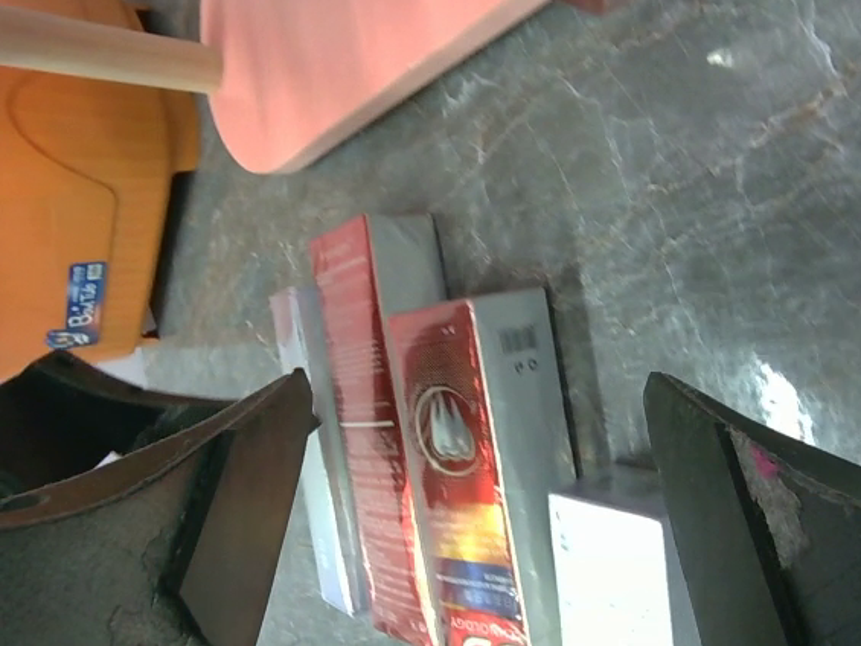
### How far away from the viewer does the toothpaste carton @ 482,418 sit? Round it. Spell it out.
Twenty-one centimetres

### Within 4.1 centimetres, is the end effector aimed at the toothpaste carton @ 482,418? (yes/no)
No

